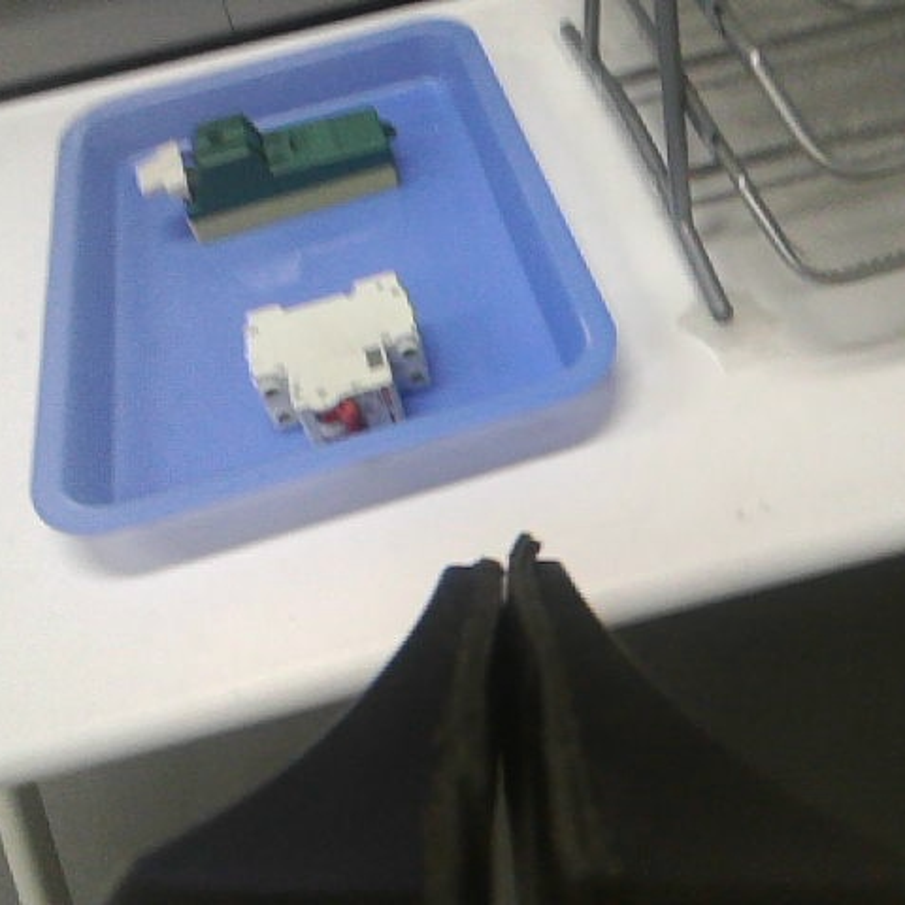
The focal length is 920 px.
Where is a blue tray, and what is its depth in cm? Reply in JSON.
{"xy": [153, 425], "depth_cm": 44.5}
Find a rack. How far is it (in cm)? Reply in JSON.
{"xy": [862, 89], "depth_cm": 51.0}
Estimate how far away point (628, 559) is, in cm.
36.7
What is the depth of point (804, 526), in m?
0.36
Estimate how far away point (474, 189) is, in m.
0.52
